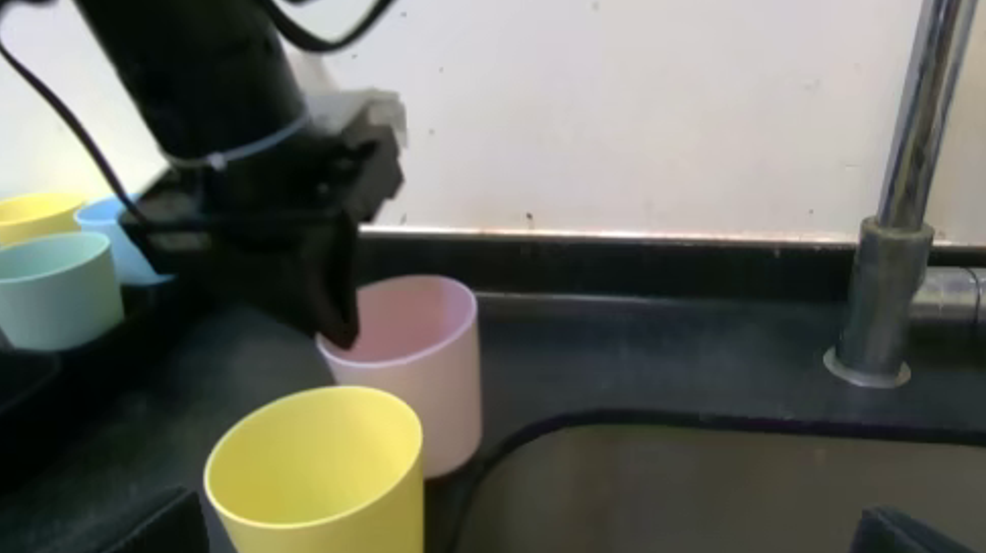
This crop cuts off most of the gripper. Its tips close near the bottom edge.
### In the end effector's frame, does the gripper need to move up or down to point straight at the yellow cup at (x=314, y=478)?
Down

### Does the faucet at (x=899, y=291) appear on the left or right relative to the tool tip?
Right

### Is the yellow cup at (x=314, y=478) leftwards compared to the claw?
Yes

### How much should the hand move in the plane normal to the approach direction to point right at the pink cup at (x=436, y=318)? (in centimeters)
Left by 5.6 centimeters, then down by 9.6 centimeters

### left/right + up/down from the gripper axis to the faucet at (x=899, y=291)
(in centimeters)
Right by 20.5 centimeters, then down by 9.8 centimeters

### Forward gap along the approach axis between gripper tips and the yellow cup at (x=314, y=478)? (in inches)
Roughly 5.2 inches

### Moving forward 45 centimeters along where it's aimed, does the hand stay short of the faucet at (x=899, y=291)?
No

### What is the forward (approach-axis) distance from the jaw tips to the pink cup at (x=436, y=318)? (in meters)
Roughly 0.236 meters

